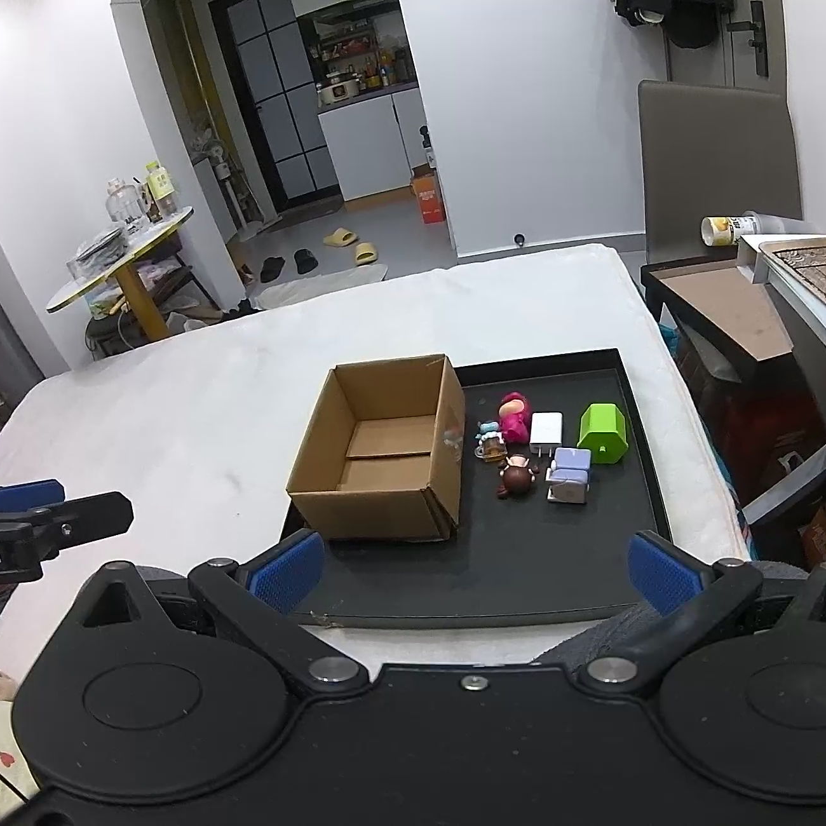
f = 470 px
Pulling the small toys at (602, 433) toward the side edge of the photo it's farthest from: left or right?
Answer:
left
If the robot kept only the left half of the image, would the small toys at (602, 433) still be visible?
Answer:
no
